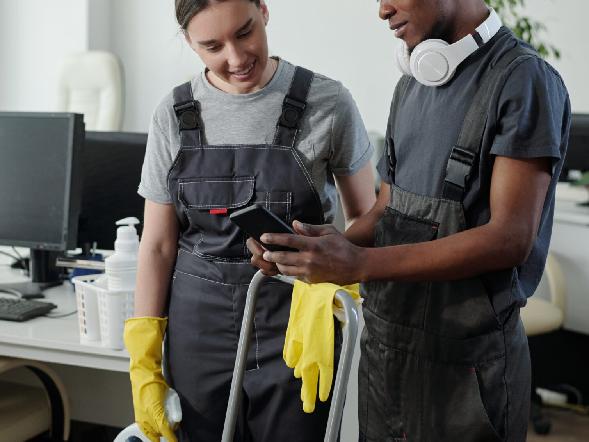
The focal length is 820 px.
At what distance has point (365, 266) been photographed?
1.15 meters

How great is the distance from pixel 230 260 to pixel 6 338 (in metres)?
0.73

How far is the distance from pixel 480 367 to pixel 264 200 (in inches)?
19.3

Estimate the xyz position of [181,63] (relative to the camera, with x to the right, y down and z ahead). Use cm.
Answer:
(-81, -113, 583)

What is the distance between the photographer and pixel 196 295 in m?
1.52

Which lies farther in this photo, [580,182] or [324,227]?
[580,182]

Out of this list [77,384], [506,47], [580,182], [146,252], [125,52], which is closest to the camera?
[506,47]

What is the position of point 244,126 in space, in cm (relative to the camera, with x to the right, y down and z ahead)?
(-9, -17, 151)

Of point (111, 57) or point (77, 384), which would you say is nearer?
point (77, 384)

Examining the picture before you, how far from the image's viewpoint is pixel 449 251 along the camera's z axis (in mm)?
1131

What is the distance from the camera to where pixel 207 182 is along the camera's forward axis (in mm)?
1487

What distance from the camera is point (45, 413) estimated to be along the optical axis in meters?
2.16

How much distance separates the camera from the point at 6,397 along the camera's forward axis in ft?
7.28

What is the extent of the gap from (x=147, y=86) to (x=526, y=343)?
16.7 ft

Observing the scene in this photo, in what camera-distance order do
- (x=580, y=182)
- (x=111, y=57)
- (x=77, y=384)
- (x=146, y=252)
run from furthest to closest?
(x=111, y=57) > (x=580, y=182) > (x=77, y=384) > (x=146, y=252)

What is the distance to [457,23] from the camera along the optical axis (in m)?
1.22

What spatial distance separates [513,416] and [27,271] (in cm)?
173

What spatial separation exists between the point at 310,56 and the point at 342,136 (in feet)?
13.7

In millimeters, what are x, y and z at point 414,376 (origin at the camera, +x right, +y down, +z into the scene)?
(179, 232, 1258)

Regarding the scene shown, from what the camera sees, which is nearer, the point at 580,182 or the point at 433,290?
the point at 433,290

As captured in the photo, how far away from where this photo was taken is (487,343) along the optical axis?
3.96ft

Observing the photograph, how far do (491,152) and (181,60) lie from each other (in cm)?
491

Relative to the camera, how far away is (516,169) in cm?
112
